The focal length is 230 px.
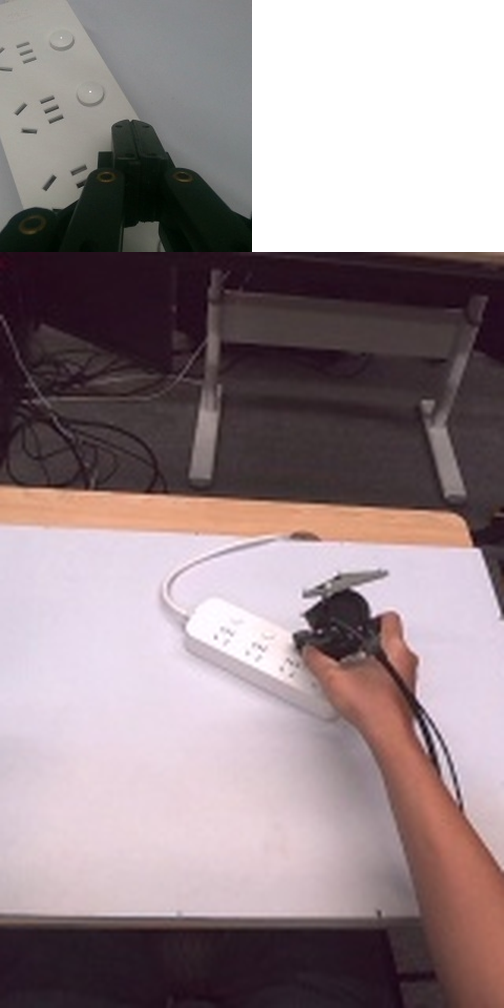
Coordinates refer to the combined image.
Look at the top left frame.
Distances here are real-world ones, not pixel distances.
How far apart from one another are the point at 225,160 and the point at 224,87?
0.06 m

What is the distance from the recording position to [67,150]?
108 millimetres

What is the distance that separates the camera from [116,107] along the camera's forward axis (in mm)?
122

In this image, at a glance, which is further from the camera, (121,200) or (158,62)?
(158,62)

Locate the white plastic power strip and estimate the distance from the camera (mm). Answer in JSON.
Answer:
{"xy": [35, 100], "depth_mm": 117}

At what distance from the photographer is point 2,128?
10.9 centimetres

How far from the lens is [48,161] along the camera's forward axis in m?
0.10

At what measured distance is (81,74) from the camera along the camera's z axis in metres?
0.13

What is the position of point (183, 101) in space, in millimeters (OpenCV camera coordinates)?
(40, -17, 166)

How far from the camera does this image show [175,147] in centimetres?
14.9

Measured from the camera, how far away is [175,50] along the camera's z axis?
187 millimetres

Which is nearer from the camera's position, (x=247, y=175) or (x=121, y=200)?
(x=121, y=200)

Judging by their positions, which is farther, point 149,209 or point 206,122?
point 206,122

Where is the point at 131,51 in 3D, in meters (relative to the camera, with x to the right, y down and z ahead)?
(0.004, -0.059, 0.181)

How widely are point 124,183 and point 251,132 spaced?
4.96 inches

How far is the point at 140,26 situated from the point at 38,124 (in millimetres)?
129

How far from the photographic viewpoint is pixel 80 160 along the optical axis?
107mm

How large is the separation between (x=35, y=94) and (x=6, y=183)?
5.5cm
